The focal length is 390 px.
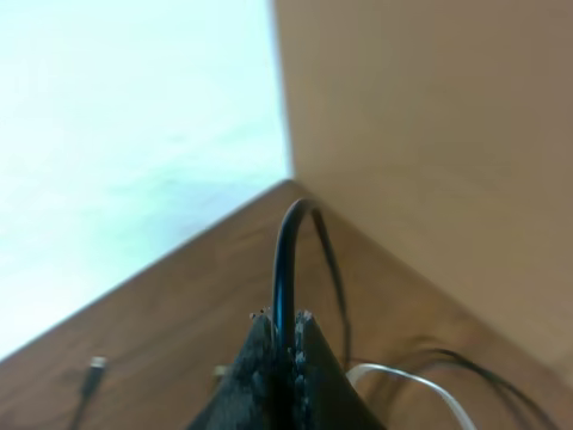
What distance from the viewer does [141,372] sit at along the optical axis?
0.43 metres

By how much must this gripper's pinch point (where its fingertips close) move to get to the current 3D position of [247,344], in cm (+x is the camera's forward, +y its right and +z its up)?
(-1.4, -0.6, 0.7)

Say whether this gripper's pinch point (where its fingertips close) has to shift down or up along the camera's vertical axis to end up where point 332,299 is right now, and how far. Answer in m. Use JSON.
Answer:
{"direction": "down", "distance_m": 0.068}

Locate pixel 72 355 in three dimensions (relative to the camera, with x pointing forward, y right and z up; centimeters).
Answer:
(44.7, -25.2, -16.5)

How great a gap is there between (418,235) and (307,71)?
0.731 ft

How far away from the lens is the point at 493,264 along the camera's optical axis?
38.0cm

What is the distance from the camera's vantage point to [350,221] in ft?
1.77

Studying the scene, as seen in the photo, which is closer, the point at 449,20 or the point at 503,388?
the point at 449,20

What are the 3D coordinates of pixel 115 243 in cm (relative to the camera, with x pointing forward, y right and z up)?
(45.6, -20.4, -3.3)

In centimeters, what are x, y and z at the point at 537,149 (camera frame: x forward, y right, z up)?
(28.1, 18.1, 4.7)

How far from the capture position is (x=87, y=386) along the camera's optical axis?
42.2 cm

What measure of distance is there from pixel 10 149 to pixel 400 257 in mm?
434

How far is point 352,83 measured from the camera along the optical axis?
38.3 centimetres

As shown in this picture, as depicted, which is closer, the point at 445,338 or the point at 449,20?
the point at 449,20

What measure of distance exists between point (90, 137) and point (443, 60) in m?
0.32

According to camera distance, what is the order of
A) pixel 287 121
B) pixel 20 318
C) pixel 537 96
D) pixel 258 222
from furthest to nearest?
pixel 258 222, pixel 287 121, pixel 20 318, pixel 537 96

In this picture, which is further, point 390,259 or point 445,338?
point 390,259

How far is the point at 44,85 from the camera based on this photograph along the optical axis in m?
0.32

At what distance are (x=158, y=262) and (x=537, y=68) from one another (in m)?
0.46

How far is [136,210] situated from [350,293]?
0.903 feet

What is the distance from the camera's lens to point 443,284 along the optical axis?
1.509 feet

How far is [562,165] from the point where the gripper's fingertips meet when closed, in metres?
0.28

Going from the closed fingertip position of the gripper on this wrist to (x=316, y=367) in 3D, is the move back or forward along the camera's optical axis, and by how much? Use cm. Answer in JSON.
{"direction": "back", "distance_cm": 2.6}

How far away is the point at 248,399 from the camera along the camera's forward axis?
60mm

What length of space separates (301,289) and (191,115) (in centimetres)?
24.7

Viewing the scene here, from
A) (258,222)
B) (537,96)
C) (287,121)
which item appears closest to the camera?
(537,96)

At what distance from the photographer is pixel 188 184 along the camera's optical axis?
48.5 cm
